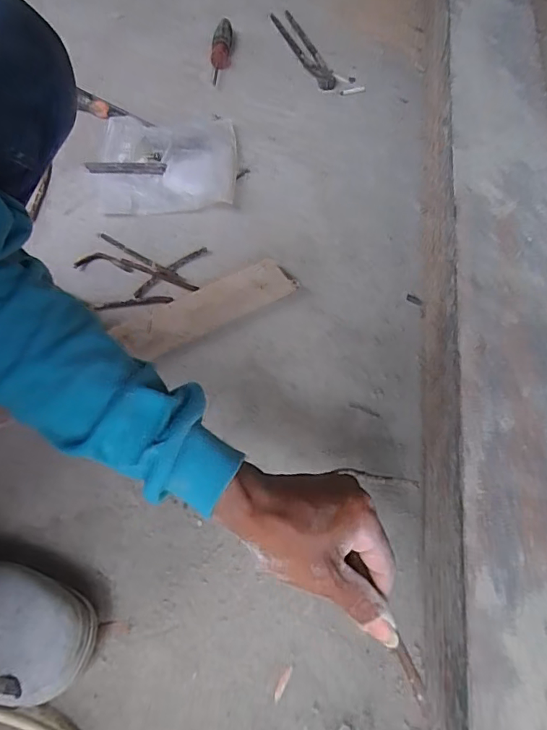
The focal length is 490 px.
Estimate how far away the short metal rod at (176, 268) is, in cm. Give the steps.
Edge pixels: (133, 296), (205, 247)
Actual size across the view ~ 11.5 cm
Apparent size = sqrt((205 - 133)**2 + (296 - 247)**2) = 87 px
Distance = focal length * actual size / apparent size = 490 * 11.5 / 87 = 64.8 cm
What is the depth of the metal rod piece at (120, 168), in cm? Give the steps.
Edge pixels: (84, 167), (166, 168)
Actual size across the view ~ 12.1 cm
Apparent size = sqrt((166 - 84)**2 + (168 - 167)**2) = 82 px
Distance = focal length * actual size / apparent size = 490 * 12.1 / 82 = 72.3 cm
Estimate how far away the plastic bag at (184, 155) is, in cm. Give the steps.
Edge pixels: (93, 179), (236, 179)
Actual size across the view ~ 21.0 cm
Apparent size = 236 - 93 = 143 px
Distance = focal length * actual size / apparent size = 490 * 21.0 / 143 = 72.0 cm
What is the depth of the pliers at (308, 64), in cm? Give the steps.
Edge pixels: (274, 14), (327, 91)
Actual size across the view ~ 16.8 cm
Apparent size = sqrt((327 - 274)**2 + (91 - 14)**2) = 93 px
Distance = focal length * actual size / apparent size = 490 * 16.8 / 93 = 88.5 cm
